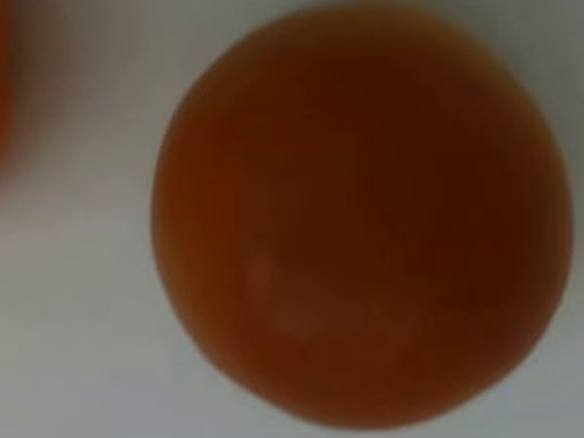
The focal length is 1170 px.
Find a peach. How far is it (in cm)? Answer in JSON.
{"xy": [365, 212], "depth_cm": 16.3}
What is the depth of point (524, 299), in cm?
17.0
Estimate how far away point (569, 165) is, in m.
0.208
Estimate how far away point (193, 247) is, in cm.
17.7
